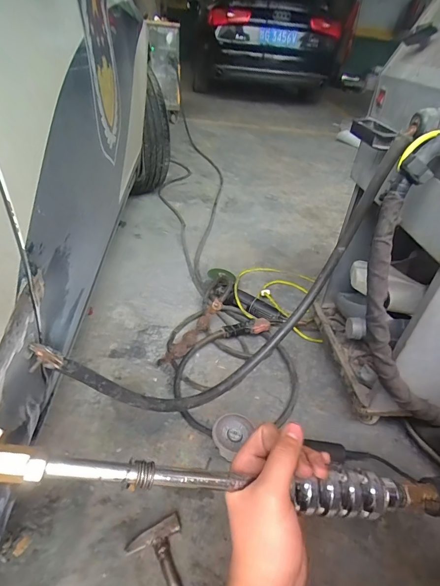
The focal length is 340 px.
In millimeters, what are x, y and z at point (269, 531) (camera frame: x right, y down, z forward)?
(39, 190, 269)

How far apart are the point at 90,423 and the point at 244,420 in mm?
356

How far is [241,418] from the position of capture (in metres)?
0.72

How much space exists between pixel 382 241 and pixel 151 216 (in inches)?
48.39

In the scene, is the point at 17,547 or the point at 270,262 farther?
the point at 270,262

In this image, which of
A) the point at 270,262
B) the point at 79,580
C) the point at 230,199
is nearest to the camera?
the point at 79,580

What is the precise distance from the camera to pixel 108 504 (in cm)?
65.0

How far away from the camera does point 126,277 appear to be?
1210 millimetres

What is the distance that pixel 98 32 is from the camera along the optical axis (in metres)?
0.65

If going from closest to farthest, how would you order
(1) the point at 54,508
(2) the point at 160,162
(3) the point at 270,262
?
(1) the point at 54,508 → (3) the point at 270,262 → (2) the point at 160,162

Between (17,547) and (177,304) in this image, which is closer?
(17,547)

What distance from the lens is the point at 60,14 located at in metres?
0.46

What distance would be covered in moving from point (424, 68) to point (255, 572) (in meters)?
0.74

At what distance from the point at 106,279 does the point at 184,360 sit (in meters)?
0.47

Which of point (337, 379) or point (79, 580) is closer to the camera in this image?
point (79, 580)

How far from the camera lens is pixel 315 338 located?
1.04m

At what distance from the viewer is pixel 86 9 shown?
57.8 centimetres

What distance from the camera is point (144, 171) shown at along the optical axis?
4.738ft

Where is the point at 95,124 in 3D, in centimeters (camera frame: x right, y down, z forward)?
(-22.7, -30.9, 61.8)

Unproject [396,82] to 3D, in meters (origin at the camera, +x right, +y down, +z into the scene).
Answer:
(0.328, -0.390, 0.627)

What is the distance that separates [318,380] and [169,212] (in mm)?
1067

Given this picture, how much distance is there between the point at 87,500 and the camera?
2.143 feet

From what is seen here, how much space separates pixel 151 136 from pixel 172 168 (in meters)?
0.68
